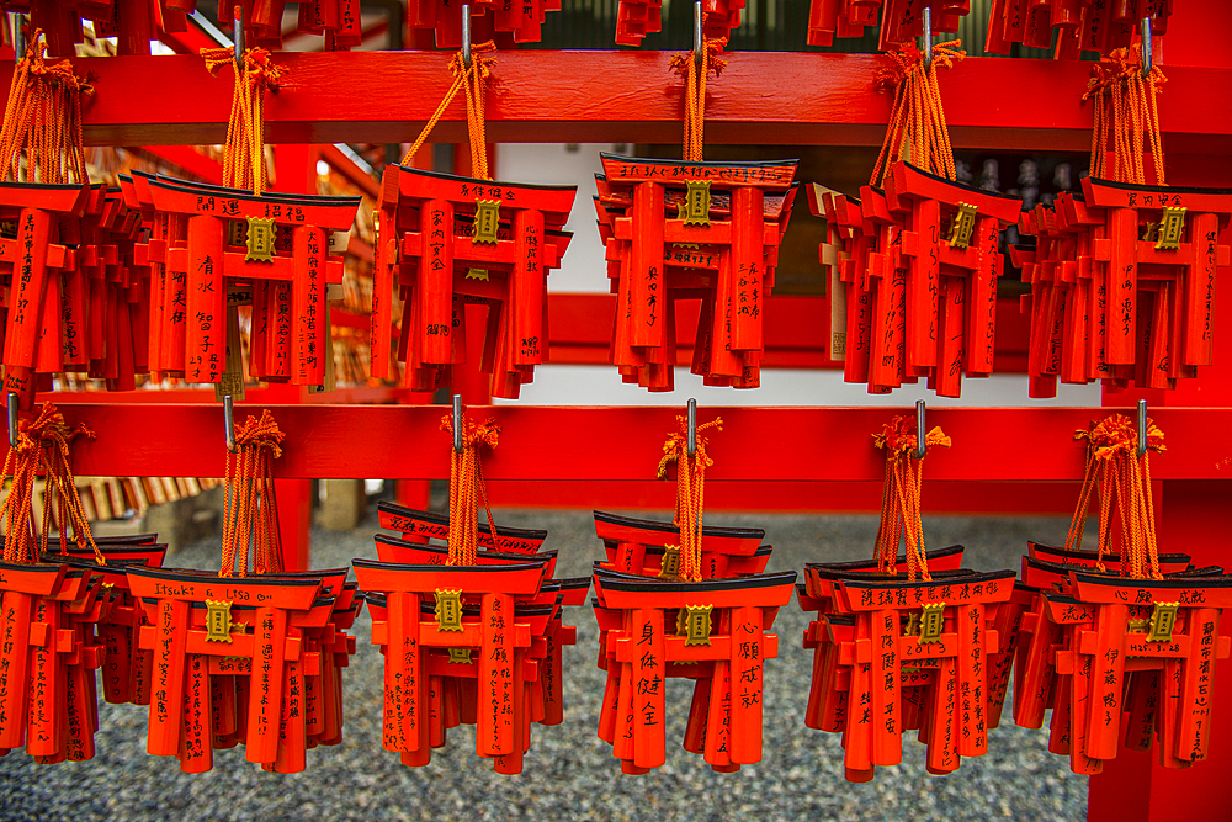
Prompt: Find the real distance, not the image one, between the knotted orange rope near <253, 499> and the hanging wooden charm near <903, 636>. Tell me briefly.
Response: The distance is about 537 millimetres.

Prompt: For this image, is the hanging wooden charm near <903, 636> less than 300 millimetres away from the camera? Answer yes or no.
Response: No.

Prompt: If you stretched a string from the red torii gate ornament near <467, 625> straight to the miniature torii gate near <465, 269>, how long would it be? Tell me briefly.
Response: ~271 millimetres

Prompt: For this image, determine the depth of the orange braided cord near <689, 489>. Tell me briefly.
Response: It's about 646 millimetres away.

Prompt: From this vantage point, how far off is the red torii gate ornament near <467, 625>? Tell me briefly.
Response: The camera is 618 millimetres from the red torii gate ornament near <467, 625>.

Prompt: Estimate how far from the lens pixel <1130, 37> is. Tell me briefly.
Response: Depth: 679 millimetres.

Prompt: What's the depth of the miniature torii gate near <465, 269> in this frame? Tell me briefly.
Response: Roughly 625 millimetres.

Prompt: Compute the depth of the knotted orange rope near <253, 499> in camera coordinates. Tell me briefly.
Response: 678 millimetres.

